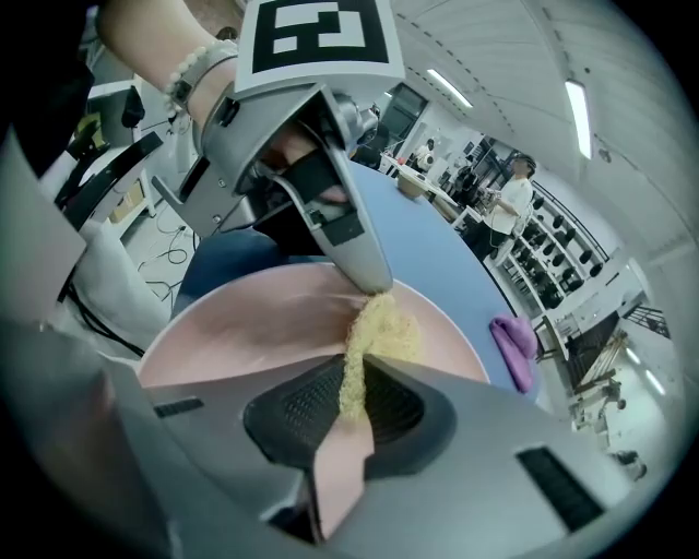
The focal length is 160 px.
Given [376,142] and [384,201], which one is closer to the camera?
[384,201]

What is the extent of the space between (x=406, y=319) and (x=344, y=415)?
0.296 ft

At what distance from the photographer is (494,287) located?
35.7cm

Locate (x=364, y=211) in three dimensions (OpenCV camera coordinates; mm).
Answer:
(5, -31, 79)

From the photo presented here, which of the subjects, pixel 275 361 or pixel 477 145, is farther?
pixel 477 145

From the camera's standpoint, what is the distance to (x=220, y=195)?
6.7 cm

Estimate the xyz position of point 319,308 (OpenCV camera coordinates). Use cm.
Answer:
(-2.7, 2.6, 12.0)

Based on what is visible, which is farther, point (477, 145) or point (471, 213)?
point (477, 145)

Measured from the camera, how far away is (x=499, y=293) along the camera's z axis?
1.165ft

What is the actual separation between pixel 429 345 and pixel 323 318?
10.1cm

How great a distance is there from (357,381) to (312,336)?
0.044 metres

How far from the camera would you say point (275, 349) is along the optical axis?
99 mm

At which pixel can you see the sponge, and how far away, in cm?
(378, 332), 12.1 cm

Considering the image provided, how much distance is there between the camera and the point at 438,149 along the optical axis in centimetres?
335.3

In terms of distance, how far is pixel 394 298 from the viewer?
143 mm

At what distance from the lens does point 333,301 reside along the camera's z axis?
125mm

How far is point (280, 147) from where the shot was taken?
6.1cm

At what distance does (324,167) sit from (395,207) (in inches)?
13.27
